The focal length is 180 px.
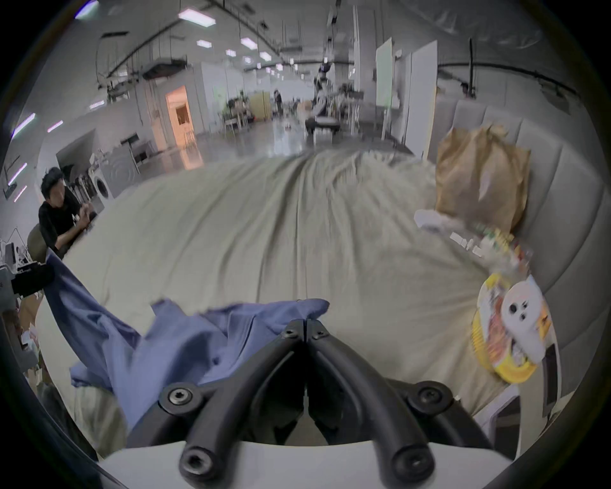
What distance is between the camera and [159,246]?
355 millimetres

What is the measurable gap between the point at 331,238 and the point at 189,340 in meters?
0.290

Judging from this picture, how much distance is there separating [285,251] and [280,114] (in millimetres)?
6783

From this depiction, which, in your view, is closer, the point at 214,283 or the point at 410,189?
the point at 214,283

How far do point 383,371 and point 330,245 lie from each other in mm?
226

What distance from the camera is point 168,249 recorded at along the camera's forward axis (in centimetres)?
34.9

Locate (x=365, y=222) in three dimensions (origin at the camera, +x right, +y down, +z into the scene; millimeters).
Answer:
(128, -49, 375)

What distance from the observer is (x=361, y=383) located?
5.0 centimetres

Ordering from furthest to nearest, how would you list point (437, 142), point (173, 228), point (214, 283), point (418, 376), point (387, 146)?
point (387, 146) → point (437, 142) → point (173, 228) → point (214, 283) → point (418, 376)

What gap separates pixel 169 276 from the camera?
0.960ft

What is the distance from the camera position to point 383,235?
34.3 cm

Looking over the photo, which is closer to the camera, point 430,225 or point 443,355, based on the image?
point 443,355

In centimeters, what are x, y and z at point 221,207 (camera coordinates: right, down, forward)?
(-23.3, -10.3, 45.6)

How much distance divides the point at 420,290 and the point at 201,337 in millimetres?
333

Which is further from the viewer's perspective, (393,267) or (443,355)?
(393,267)

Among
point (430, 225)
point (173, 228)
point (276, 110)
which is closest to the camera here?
point (430, 225)

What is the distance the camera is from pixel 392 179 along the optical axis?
1.726 ft

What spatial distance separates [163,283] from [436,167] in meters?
0.717

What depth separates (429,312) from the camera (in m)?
0.223

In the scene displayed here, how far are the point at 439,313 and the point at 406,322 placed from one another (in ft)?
0.208

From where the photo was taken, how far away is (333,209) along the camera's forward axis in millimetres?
416

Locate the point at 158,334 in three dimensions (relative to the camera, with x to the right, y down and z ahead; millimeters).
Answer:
(-225, 137, 194)

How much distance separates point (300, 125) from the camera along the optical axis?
4218mm
